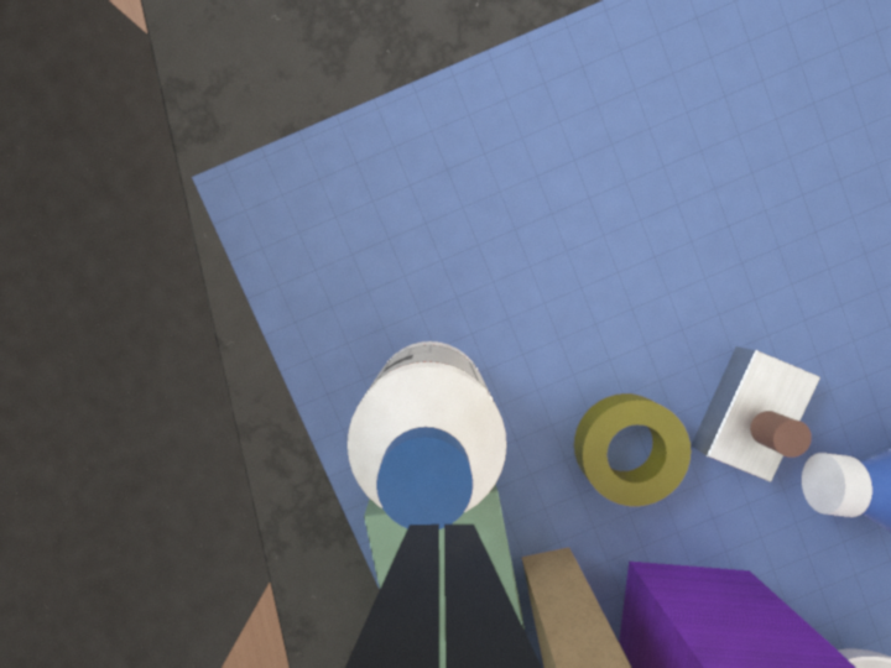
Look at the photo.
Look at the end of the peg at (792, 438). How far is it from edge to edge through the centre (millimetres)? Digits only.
19

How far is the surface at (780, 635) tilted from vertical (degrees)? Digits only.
0

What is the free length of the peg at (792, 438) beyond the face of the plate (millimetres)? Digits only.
20

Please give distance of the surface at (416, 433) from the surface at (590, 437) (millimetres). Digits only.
146

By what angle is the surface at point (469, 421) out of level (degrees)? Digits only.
57

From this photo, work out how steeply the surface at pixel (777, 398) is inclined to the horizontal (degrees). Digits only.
0

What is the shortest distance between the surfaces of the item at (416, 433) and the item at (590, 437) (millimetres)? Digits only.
54

